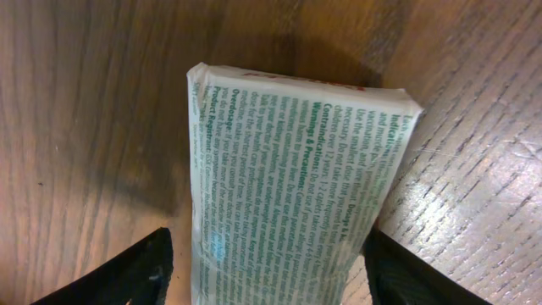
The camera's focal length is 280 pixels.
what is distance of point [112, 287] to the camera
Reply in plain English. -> I'd say 2.4 inches.
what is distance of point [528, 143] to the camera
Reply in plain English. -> I'd say 3.0 inches.
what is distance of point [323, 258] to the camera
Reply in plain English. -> I'd say 3.3 inches.
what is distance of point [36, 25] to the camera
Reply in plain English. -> I'd say 3.6 inches.
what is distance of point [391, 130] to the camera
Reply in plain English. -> I'd say 2.7 inches.
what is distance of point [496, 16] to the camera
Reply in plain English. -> I'd say 2.6 inches.
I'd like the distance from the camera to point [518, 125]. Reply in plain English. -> It's roughly 2.9 inches from the lens.
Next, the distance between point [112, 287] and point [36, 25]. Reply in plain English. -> Around 3.5 inches.
